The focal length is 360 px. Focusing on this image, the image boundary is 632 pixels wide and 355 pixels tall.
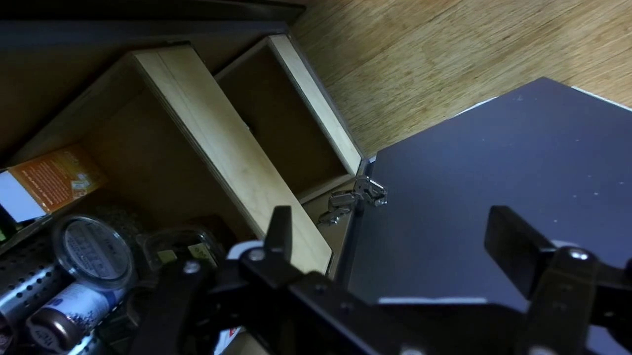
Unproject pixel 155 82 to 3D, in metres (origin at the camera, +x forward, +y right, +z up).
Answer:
(0.352, -0.158, 0.094)

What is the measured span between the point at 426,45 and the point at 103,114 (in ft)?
2.315

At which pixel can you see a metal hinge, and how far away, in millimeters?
(356,195), 615 millimeters

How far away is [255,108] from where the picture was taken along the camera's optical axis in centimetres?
77.2

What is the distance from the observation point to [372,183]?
605 millimetres

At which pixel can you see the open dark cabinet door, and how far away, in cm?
(469,172), 53.8 cm

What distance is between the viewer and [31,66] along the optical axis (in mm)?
274

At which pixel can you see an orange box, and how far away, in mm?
[58, 179], 452 mm

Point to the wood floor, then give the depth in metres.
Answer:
(444, 59), 0.862 metres

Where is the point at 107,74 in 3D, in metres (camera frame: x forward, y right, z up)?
(0.353, -0.205, 0.102)

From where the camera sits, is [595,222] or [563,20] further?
[563,20]

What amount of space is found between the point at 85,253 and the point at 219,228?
18.8 cm

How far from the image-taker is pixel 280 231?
5.22 inches

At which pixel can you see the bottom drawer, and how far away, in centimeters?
(316, 98), 77.2 centimeters

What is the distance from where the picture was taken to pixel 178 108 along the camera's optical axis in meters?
0.363

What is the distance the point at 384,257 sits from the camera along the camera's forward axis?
1.498 feet

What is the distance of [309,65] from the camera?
0.813 meters

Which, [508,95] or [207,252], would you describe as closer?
[207,252]

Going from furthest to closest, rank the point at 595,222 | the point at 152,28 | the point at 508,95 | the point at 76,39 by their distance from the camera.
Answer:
the point at 508,95, the point at 152,28, the point at 595,222, the point at 76,39

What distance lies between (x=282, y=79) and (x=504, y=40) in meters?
0.513

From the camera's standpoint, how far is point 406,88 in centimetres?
90.7

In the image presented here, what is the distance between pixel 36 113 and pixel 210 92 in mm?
170
